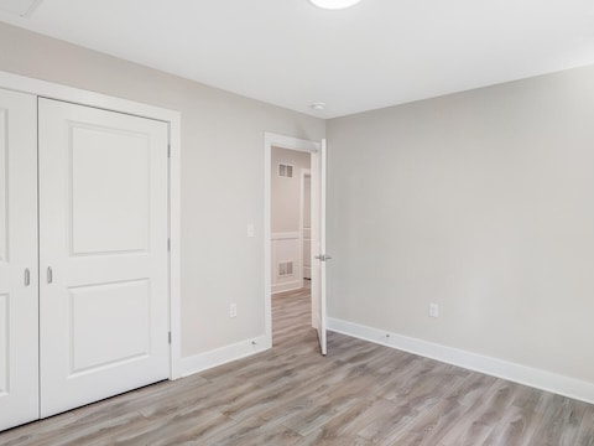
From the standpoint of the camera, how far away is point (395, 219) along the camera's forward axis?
387 cm

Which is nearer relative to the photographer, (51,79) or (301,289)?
(51,79)

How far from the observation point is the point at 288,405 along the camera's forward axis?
2606 mm

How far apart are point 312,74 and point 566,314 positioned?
265 centimetres

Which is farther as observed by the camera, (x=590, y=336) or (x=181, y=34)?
(x=590, y=336)

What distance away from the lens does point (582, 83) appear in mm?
2888

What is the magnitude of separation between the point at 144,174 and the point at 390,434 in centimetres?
242

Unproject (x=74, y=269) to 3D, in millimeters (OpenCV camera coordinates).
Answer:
(-1495, 311, 2382)

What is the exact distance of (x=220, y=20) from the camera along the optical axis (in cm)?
209

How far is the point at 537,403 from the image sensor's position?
2822mm

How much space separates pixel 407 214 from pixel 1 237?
3.31 m

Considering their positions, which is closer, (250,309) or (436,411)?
(436,411)

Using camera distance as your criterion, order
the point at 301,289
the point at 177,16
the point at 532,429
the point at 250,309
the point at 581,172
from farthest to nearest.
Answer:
the point at 301,289
the point at 250,309
the point at 581,172
the point at 532,429
the point at 177,16

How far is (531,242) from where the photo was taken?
3.12m

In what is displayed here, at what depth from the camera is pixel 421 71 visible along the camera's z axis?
2919mm

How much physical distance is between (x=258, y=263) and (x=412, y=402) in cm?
174

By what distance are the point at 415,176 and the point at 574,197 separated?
1232mm

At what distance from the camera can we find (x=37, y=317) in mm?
2212

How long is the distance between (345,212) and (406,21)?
2.31m

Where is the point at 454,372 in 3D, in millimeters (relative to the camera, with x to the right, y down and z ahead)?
(1338, 1279, 3323)

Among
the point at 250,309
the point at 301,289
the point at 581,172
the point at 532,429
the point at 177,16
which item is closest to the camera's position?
the point at 177,16

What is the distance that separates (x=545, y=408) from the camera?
2754mm

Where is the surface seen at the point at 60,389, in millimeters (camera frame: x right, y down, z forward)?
(-1551, 1087, 2309)
